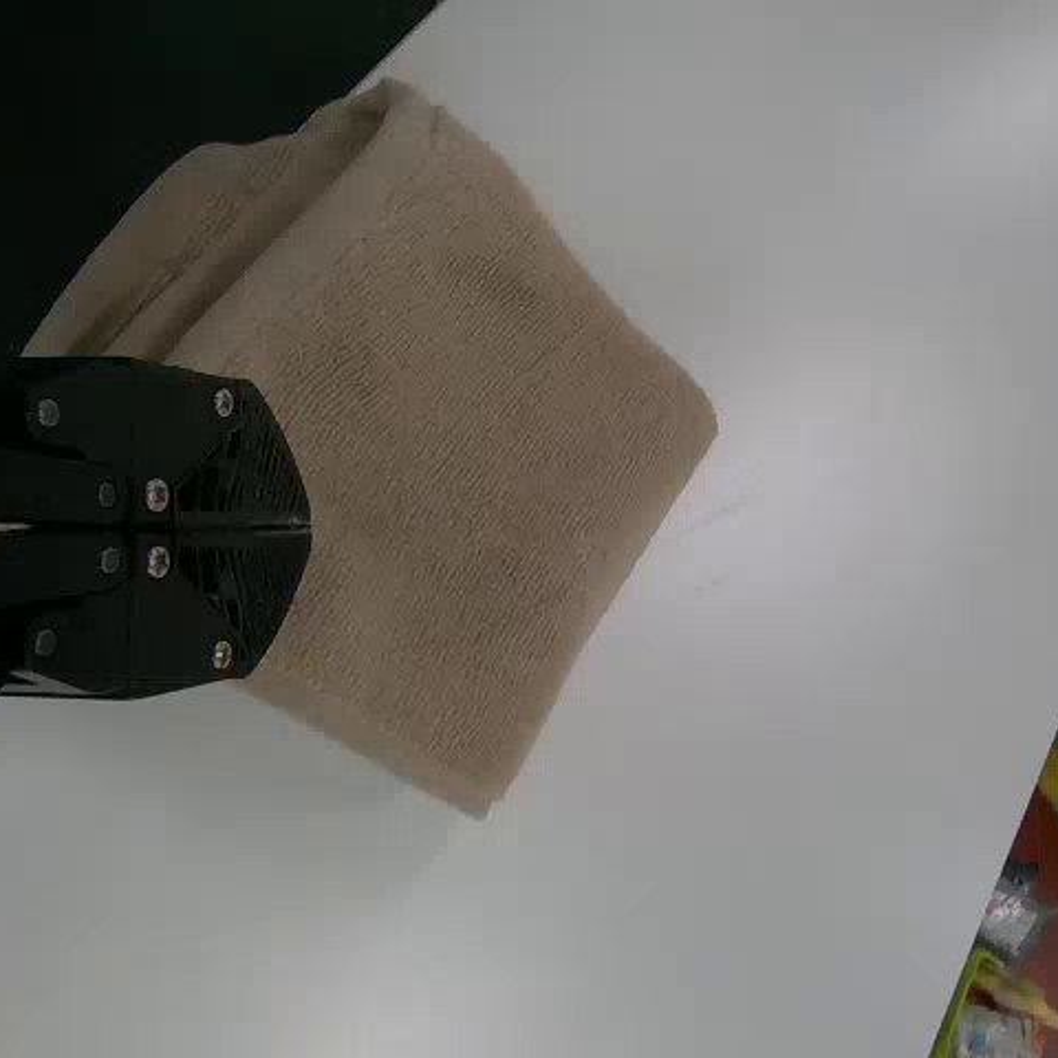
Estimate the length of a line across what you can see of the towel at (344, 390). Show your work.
Real span ≈ 19.6 cm
Edge pixels: (159, 178), (576, 654)
Span in pixels = √((576 − 159)² + (654 − 178)²) = 633 px
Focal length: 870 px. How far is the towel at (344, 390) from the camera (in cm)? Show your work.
Distance = focal length × real span / span in pixels = 870 × 19.6 / 633 = 26.9 cm
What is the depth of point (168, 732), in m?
0.273
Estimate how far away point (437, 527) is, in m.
0.276
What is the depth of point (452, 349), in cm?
27.7
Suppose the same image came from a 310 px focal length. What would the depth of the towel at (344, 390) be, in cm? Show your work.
Distance = focal length × real span / span in pixels = 310 × 19.6 / 633 = 9.6 cm
